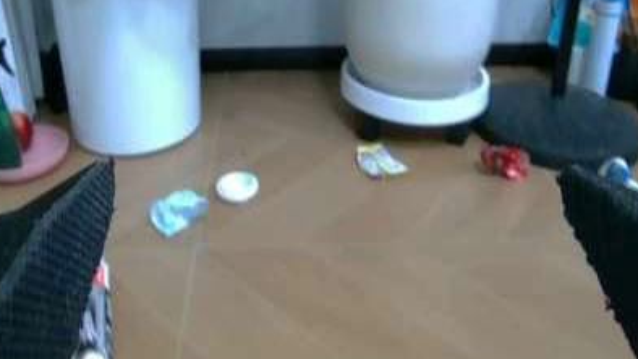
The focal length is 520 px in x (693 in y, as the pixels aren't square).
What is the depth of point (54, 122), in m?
1.491
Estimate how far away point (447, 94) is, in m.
1.289
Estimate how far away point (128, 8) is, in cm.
119.9
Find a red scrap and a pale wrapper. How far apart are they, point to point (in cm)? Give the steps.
Red scrap: at (504, 160), depth ≈ 120.2 cm
Pale wrapper: at (381, 160), depth ≈ 126.6 cm
Gap across the image ≈ 27.3 cm
Depth gap = 126.6 - 120.2 = 6.4 cm
Straight-line distance = √(gap across the image² + depth gap²) = √(27.3² + 6.4²) = 28.0 cm
